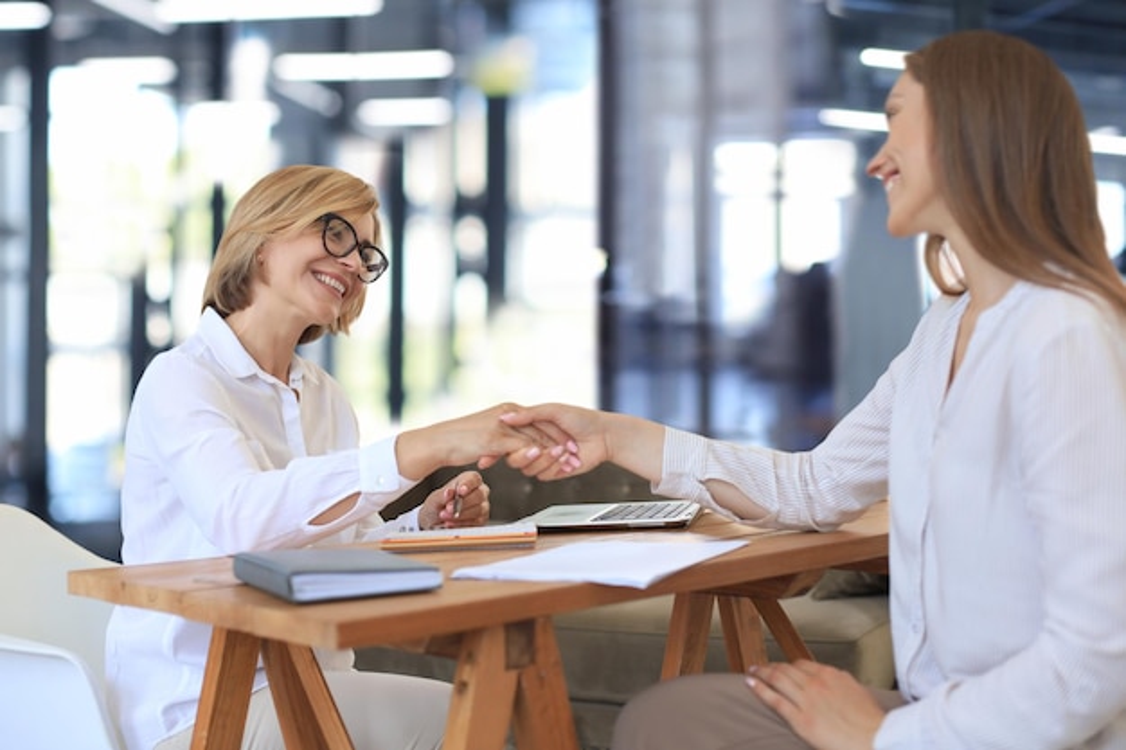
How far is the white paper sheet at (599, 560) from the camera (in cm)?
187.8
